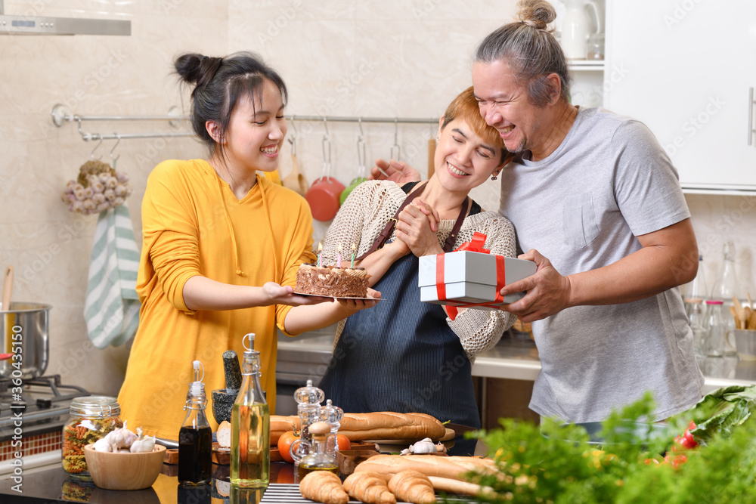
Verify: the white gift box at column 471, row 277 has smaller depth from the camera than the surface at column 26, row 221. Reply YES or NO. YES
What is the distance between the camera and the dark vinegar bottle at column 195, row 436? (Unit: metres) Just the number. 2.08
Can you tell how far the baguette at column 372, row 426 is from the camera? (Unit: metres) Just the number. 2.29
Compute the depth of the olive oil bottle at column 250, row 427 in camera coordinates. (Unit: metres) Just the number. 2.04
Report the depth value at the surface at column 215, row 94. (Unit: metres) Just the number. 2.66
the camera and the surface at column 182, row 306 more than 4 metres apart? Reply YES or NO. NO
